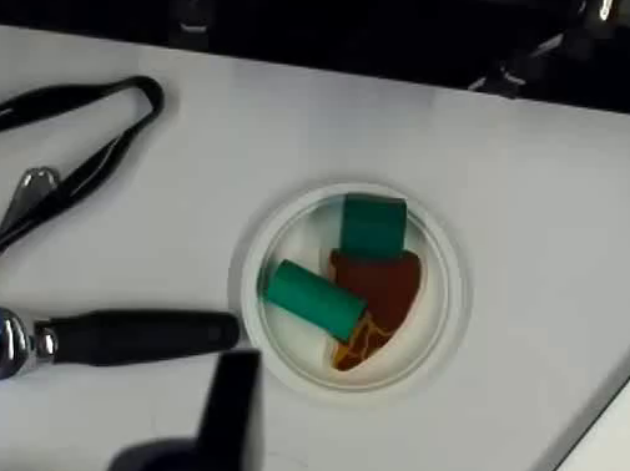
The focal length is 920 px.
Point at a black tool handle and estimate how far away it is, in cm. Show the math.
Pixel: (114, 335)
Endpoints: (36, 341), (239, 332)
Size in the image = sqrt((239 - 36)^2 + (341 - 332)^2) = 203 px
Actual size ≈ 12.5 cm
Distance from the camera = focal length * actual size / size in the image = 920 * 12.5 / 203 = 56.7 cm
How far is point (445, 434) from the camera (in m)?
0.64
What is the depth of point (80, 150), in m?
0.58
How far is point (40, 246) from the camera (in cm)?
58.4
